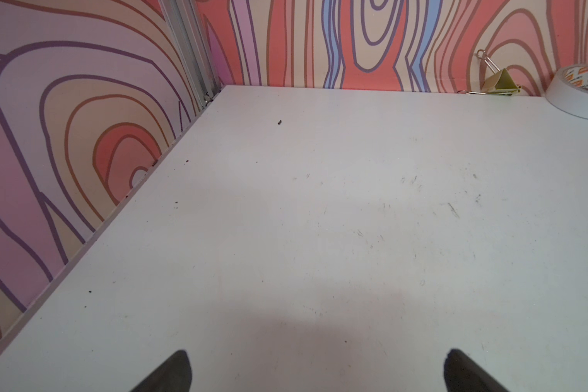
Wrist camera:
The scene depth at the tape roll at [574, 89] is 11.8 inches.
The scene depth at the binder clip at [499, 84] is 13.9 inches.
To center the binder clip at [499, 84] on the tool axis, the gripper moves 9.8 inches to the right and 3.2 inches up.
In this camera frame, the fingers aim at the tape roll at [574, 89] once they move up.
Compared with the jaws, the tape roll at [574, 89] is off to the right.
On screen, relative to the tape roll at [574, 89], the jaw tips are lower.
